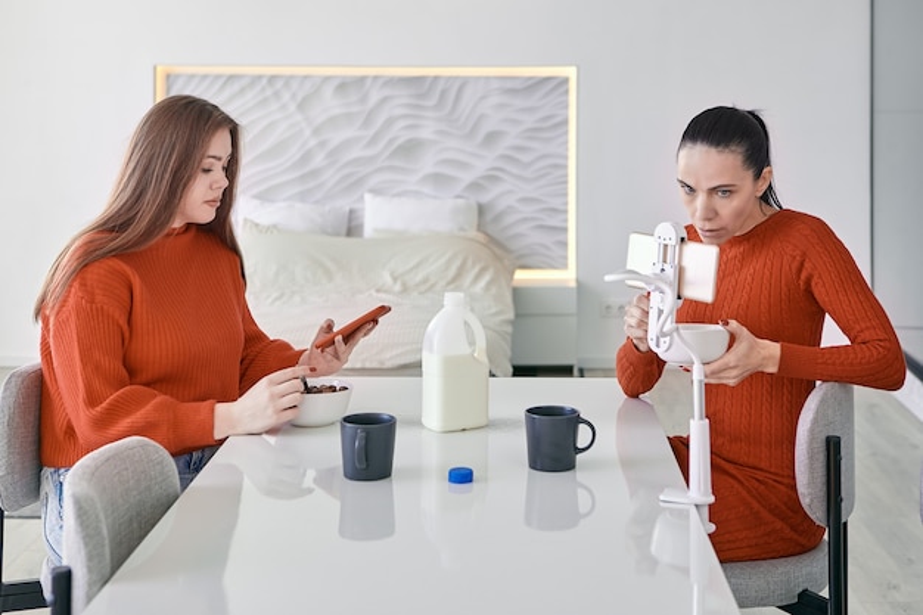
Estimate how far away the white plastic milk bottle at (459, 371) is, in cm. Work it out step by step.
Opposite edges: (455, 292), (455, 431)
True span ≈ 21.7 cm
Span in pixels = 431 - 292 = 139 px
Focal length ≈ 1070 px
Depth = focal length * true span / span in pixels = 1070 * 21.7 / 139 = 167.0 cm
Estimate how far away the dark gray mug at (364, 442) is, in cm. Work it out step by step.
Opposite edges: (368, 412), (368, 481)
True span ≈ 9.1 cm
Span in pixels = 481 - 412 = 69 px
Depth = focal length * true span / span in pixels = 1070 * 9.1 / 69 = 141.1 cm
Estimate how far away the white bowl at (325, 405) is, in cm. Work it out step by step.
Opposite edges: (291, 424), (351, 385)
True span ≈ 11.4 cm
Span in pixels = sqrt((351 - 291)^2 + (424 - 385)^2) = 72 px
Depth = focal length * true span / span in pixels = 1070 * 11.4 / 72 = 169.4 cm
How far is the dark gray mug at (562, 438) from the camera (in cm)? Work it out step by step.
Opposite edges: (526, 438), (596, 438)
True span ≈ 9.6 cm
Span in pixels = 596 - 526 = 70 px
Depth = focal length * true span / span in pixels = 1070 * 9.6 / 70 = 146.7 cm
